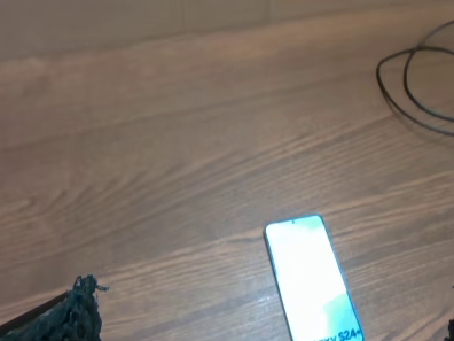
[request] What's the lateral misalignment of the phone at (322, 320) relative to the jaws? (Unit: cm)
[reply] For the phone at (322, 320): 4.7 cm to the right.
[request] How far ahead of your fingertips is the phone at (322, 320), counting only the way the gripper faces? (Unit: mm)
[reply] Looks like 222 mm.
